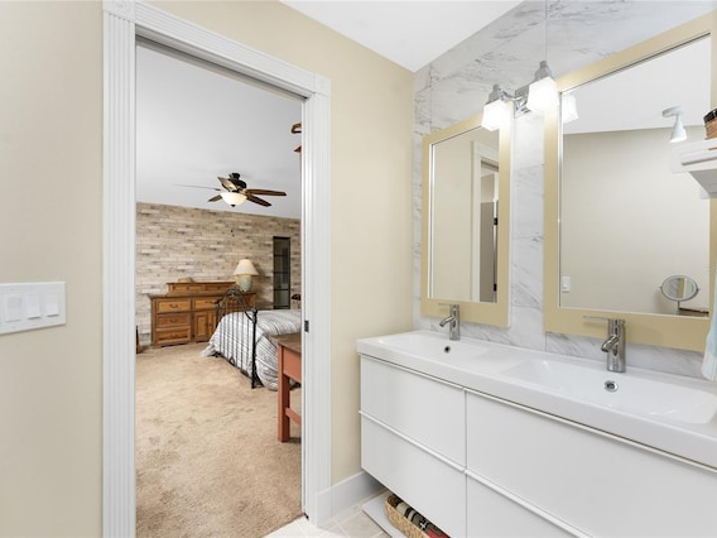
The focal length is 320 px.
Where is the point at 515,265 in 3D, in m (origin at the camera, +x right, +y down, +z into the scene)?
(0.79, -0.02, 1.65)

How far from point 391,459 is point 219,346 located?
13.0 feet

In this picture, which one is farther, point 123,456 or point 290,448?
point 290,448

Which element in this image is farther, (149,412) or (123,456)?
(149,412)

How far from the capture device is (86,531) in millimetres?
1039

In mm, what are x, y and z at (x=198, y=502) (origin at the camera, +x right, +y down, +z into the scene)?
(-935, 1358, 1837)

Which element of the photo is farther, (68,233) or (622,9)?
(622,9)

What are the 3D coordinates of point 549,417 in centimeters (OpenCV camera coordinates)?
(60, 47, 104)

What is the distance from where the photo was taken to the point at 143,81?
7.84 ft

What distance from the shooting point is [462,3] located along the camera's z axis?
1616mm

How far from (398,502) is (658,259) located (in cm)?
165

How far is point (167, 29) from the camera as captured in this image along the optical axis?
1.24 meters

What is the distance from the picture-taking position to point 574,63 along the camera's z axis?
147cm

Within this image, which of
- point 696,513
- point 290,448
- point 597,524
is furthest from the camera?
point 290,448

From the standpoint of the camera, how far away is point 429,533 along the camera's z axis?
1.50 m

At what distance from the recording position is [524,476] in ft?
3.63

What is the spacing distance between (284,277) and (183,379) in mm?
3640

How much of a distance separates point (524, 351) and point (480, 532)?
768mm

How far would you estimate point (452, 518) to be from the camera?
4.41ft

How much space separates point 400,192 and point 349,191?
43cm

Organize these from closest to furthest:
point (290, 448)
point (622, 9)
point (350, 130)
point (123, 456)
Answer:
point (123, 456) < point (622, 9) < point (350, 130) < point (290, 448)

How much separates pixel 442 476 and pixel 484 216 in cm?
131

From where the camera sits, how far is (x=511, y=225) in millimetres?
1664
